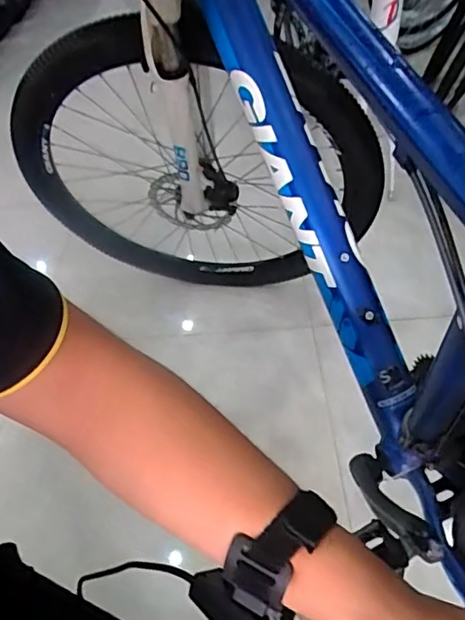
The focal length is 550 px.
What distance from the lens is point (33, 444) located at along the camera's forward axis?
2.961 feet

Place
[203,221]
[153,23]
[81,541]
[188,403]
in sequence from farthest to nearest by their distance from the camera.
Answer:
[203,221], [81,541], [153,23], [188,403]

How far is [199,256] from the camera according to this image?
1299 mm

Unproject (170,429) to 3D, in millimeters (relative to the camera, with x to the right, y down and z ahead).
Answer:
(-39, 75, 344)

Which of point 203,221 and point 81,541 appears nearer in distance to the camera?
point 81,541

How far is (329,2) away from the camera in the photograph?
401 mm

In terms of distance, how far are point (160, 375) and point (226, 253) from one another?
0.876 meters

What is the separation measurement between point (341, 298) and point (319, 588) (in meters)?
0.344

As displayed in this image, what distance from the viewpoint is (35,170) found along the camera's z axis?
996 millimetres

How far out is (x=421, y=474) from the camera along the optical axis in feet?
1.892

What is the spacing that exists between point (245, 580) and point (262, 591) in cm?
1.1

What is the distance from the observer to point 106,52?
0.767m

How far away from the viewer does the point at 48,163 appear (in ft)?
3.403

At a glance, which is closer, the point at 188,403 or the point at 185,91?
the point at 188,403

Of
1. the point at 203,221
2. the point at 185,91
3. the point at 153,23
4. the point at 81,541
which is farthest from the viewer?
the point at 203,221

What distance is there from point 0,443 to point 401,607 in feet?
2.576

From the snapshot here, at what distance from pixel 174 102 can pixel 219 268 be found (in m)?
0.525

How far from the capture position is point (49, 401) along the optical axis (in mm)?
350

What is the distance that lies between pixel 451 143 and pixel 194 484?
10.03 inches

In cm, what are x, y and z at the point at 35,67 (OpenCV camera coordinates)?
(-29.8, -36.7, 83.4)

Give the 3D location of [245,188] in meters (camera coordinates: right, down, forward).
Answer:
(0.023, -0.227, 1.033)

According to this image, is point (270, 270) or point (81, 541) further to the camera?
point (270, 270)

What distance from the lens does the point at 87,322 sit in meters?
0.368
